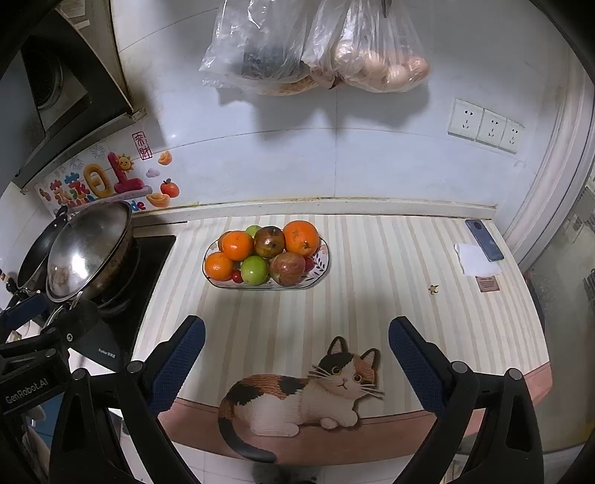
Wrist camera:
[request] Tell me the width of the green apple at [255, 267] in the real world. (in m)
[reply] 0.053 metres
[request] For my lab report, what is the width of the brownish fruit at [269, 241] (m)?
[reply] 0.060 metres
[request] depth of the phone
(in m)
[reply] 0.521 metres
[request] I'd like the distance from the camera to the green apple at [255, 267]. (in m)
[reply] 0.436 metres
